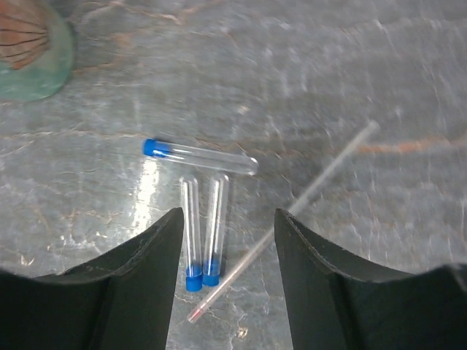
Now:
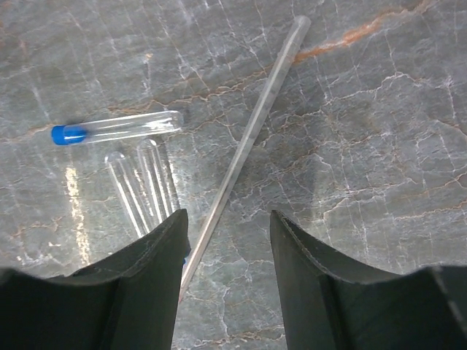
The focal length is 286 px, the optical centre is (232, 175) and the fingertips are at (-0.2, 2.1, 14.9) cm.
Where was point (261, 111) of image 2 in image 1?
[323, 181]
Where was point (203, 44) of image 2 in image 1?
[291, 114]
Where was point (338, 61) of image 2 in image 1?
[390, 161]
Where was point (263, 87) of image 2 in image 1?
[327, 161]
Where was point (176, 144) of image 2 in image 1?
[242, 184]
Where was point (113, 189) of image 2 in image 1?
[175, 203]
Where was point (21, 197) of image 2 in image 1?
[87, 185]
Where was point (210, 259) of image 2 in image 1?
[238, 286]
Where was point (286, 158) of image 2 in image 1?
[328, 221]
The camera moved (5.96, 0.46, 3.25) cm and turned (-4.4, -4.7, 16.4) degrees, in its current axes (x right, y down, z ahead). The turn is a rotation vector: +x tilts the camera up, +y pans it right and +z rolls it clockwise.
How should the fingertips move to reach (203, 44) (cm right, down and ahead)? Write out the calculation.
Same point in image 1: (291, 114)
Lens distortion: small
Without the rotation = (291, 114) rotated by (4.4, 4.7, -16.4) degrees = (293, 71)
Shift in x = 293 - 203 = 90 px
Pixels from centre = 293 - 232 = 61 px
Depth = (focal length · move right - pixels from centre · move ahead) / shift = (286 · 5.96 - 61 · 3.25) / 90 = (1704.56 - 198.25) / 90 = 1506.31 / 90 = 16.7 cm
Right of the camera = (x - centre x) · depth / focal length = (203 - 232) · 16.7 / 286 = -1.7 cm
Down from the camera = (y - centre y) · depth / focal length = (44 - 175) · 16.7 / 286 = -7.6 cm
From the fingertips = (right, down, depth) - fingertips = (-1.7, -7.6, 16.7) - (-0.2, 2.1, 14.9) = (-1.5, -9.7, 1.8) cm
Between the fingers? no
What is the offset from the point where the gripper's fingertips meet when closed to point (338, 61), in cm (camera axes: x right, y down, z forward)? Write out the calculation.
Same point in image 1: (390, 161)
Lens distortion: small
Without the rotation = (390, 161) rotated by (4.4, 4.7, -16.4) degrees = (410, 87)
Shift in x = 410 - 338 = 72 px
Pixels from centre = 410 - 232 = 178 px
Depth = (focal length · move right - pixels from centre · move ahead) / shift = (286 · 5.96 - 178 · 3.25) / 72 = (1704.56 - 578.5) / 72 = 1126.06 / 72 = 15.6 cm
Right of the camera = (x - centre x) · depth / focal length = (338 - 232) · 15.6 / 286 = 5.8 cm
Down from the camera = (y - centre y) · depth / focal length = (61 - 175) · 15.6 / 286 = -6.2 cm
From the fingertips = (right, down, depth) - fingertips = (5.8, -6.2, 15.6) - (-0.2, 2.1, 14.9) = (6.0, -8.3, 0.7) cm
Between the fingers? no
